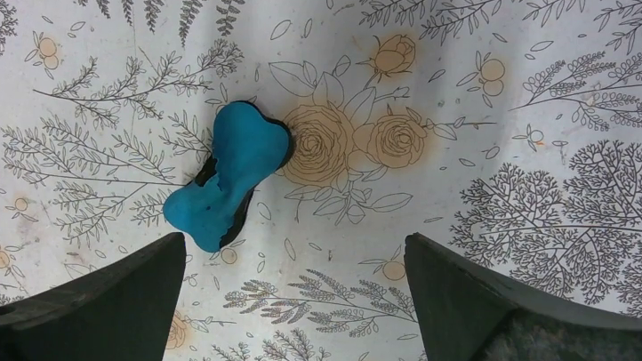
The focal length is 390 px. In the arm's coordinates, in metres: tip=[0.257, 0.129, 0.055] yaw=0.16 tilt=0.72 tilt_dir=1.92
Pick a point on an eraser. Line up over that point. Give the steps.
Eraser: pixel (227, 173)
Where the gripper would land: (312, 210)
Error right in the image ≈ -0.037 m
Error up in the image ≈ 0.022 m
Image right, in the arm's axes = (cos(yaw), sin(yaw)) = (cos(0.16), sin(0.16)) = (0.987, 0.159)
Image up, in the arm's axes = (-sin(yaw), cos(yaw)) = (-0.159, 0.987)
Move = error right × image right + error up × image up = -0.037 × (0.987, 0.159) + 0.022 × (-0.159, 0.987) = (-0.040, 0.016) m
Goal = tip + move = (0.257, 0.129) + (-0.040, 0.016) = (0.217, 0.145) m
Length of the move = √((-0.040)² + 0.016²) = 0.043 m
Lined up already (within 0.02 m)? 0.043 ≥ 0.02, so no
